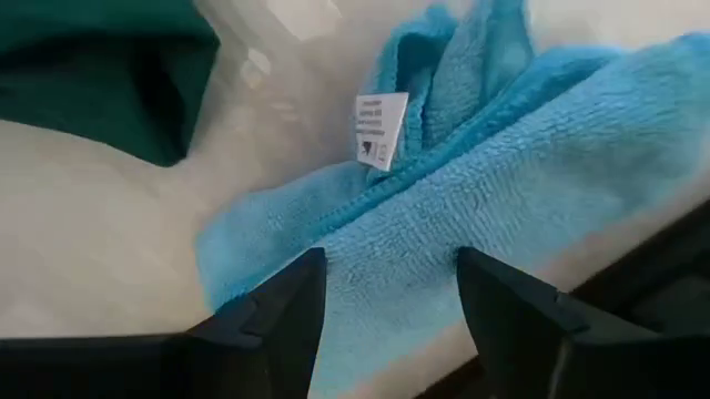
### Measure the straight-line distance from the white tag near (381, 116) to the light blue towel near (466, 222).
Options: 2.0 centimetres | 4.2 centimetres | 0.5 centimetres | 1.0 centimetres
4.2 centimetres

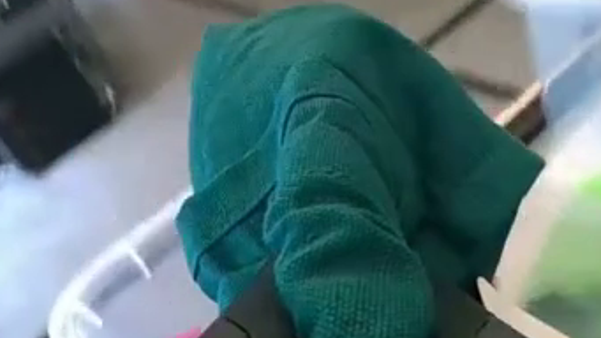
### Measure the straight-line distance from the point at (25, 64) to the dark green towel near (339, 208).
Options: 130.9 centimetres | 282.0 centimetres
282.0 centimetres

